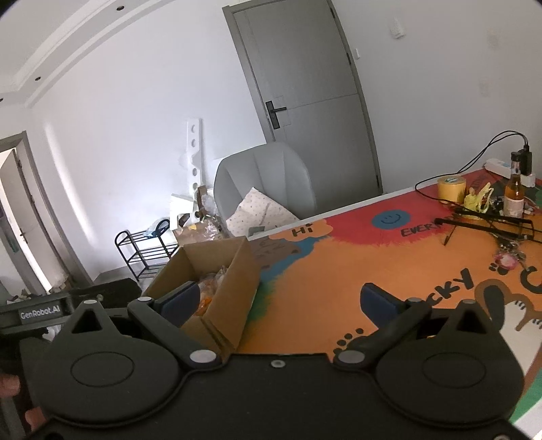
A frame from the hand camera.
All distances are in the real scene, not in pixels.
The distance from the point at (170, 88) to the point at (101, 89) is 0.75 m.
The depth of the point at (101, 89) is 1.67 m.
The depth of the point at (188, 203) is 1.89 m.
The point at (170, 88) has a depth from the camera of 1.75 m.
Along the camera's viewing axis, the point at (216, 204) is 1.20 m out.
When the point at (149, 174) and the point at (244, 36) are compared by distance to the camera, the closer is the point at (244, 36).
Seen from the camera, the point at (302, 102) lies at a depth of 1.86 m.
